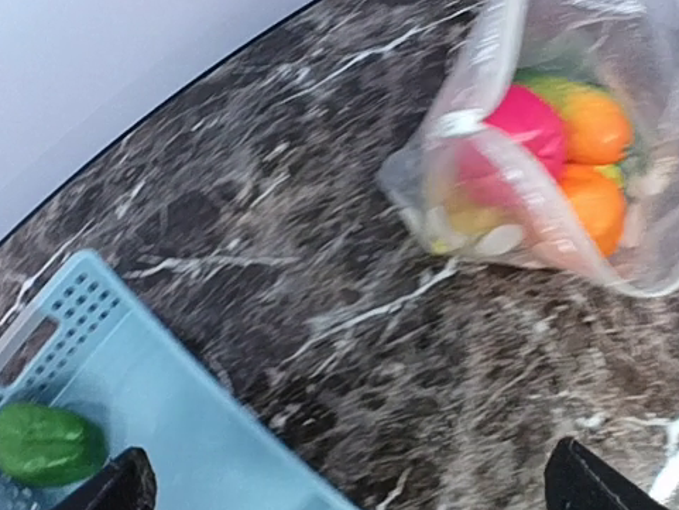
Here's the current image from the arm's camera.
> If I nudge the green pepper at pixel (47, 447) horizontally to decrease its separation from the gripper, does it move left or right?
[A] left
[B] right
[B] right
> If someone blew on the light-blue basket at pixel (237, 496) from the side facing the middle of the photo, which way would it drift in the image, right or left?
[A] left
[B] right
[A] left
